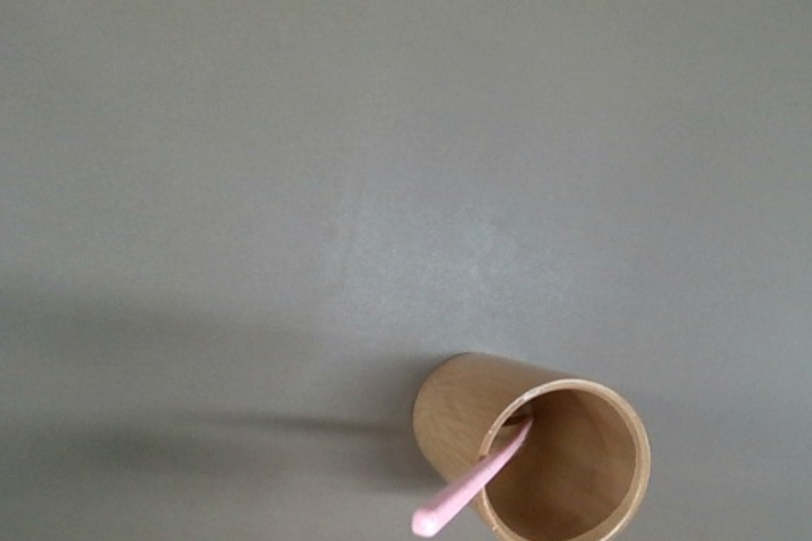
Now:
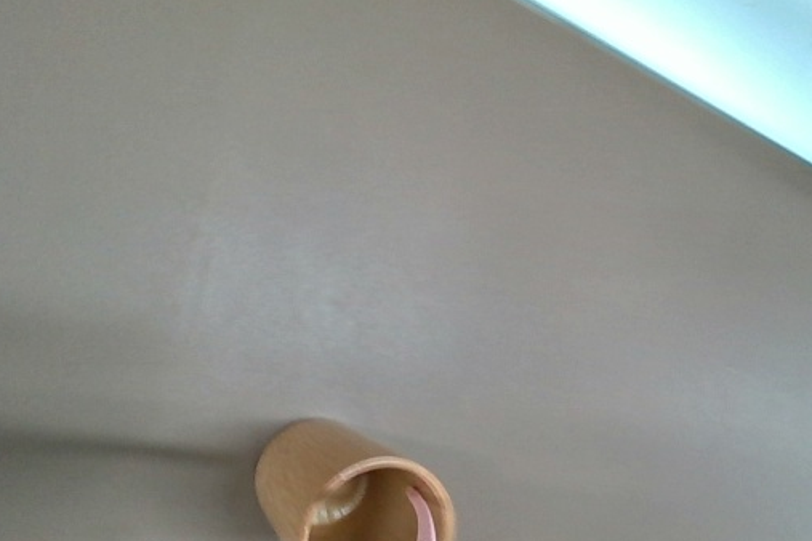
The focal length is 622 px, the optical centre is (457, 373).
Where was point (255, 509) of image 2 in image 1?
[415, 449]
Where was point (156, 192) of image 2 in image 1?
[308, 108]
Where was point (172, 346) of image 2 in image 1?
[328, 273]
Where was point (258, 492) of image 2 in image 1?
[419, 429]
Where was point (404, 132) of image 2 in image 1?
[567, 25]
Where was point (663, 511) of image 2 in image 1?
out of view
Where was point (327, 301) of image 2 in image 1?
[487, 222]
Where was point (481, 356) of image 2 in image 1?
[656, 282]
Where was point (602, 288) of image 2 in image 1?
[799, 201]
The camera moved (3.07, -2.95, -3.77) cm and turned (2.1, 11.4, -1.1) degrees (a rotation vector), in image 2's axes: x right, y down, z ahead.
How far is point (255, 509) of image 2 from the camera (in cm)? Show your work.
Match in image 1: (415, 449)
Lens distortion: small
With the camera's turn undone = (415, 449) rotated by (-2.1, -11.4, 1.1) degrees = (285, 473)
Parallax in y = 473 - 509 = -36 px
Pixels from centre = 473 - 373 = 100 px
Depth = (focal length * move down - pixels from centre * move ahead) / parallax = (622 * (-2.95) - 100 * (-3.77)) / (-36) = (-1834.9 - (-377)) / (-36) = -1457.9 / (-36) = 40.5 cm
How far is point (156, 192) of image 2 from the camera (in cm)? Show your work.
Match in image 1: (308, 108)
Lens distortion: small
With the camera's turn undone = (308, 108) rotated by (-2.1, -11.4, 1.1) degrees = (178, 113)
Parallax in y = 113 - 192 = -79 px
Pixels from centre = 113 - 373 = -260 px
Depth = (focal length * move down - pixels from centre * move ahead) / parallax = (622 * (-2.95) - (-260) * (-3.77)) / (-79) = (-1834.9 - 980.2) / (-79) = -2815.1 / (-79) = 35.6 cm
